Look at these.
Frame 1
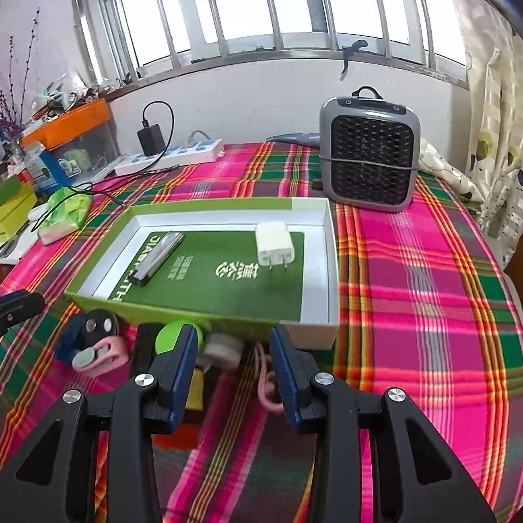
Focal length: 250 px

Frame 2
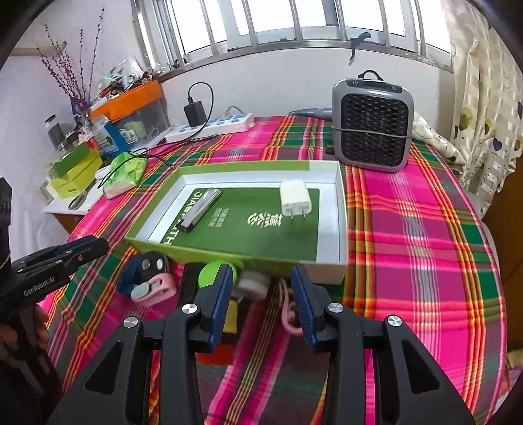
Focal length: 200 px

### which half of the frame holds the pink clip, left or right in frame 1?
left

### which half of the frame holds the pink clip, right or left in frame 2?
left

